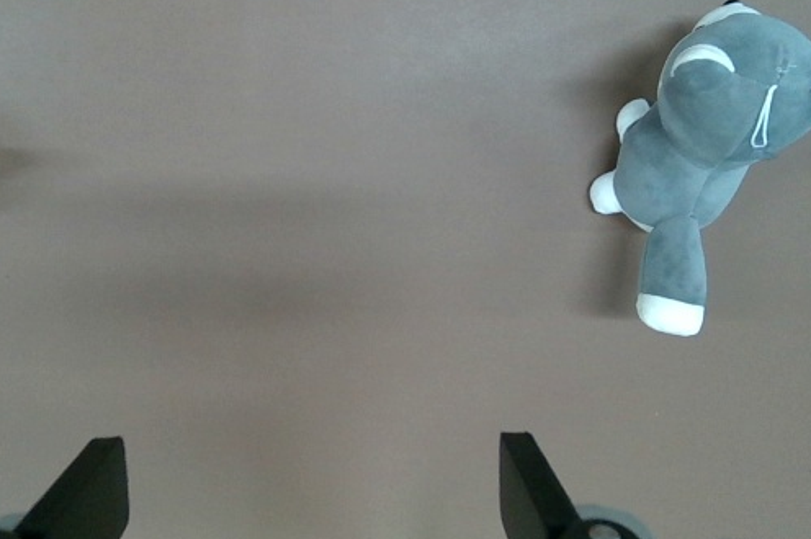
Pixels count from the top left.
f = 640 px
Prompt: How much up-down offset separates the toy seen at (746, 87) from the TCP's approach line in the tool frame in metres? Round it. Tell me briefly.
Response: Just 0.12 m up.

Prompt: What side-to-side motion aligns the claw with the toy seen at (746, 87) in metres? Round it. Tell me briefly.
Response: Should be 0.29 m right.

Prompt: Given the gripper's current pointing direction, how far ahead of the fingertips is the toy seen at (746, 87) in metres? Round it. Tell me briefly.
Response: Approx. 0.29 m.

